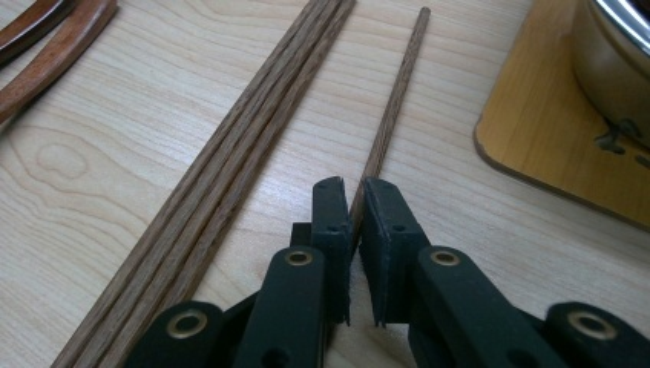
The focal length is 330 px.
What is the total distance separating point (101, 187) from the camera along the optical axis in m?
0.127

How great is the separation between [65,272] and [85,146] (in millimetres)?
51

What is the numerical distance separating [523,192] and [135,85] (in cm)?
16.3

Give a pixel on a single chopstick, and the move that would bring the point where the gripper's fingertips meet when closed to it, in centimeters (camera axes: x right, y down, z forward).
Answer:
(394, 108), offset (1.9, -3.6, 1.9)

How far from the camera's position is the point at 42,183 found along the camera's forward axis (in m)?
0.130

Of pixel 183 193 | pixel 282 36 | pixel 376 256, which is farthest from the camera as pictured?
pixel 282 36

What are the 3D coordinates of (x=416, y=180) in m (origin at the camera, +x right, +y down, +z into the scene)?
(0.033, -0.001, 0.120)

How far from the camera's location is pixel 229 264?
11.3cm

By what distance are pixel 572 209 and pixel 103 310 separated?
0.160m

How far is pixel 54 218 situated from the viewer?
124 millimetres

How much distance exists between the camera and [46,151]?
136 mm

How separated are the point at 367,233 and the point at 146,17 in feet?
0.511

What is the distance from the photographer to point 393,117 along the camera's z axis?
0.130 m

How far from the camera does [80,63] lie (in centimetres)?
15.3

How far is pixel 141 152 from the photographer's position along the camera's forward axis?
13.2cm

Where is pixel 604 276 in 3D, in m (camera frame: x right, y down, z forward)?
(0.088, 0.029, 0.103)

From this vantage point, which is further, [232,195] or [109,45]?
[109,45]
